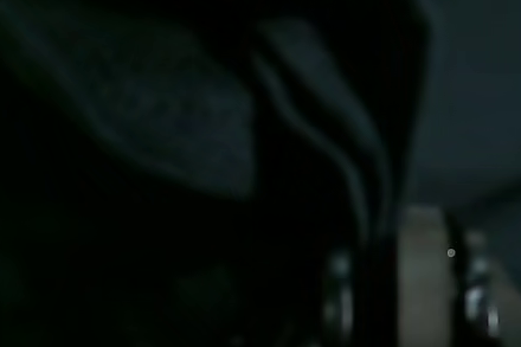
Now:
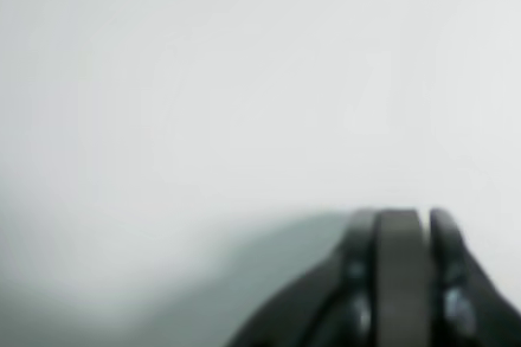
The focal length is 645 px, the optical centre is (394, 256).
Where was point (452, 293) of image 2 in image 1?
on the gripper
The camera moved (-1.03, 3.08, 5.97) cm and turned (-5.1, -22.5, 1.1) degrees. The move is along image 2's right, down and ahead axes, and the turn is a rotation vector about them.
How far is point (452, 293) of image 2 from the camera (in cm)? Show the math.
In image 1: it moves with the camera, so can't triangulate
Estimated depth ≈ 9.5 cm
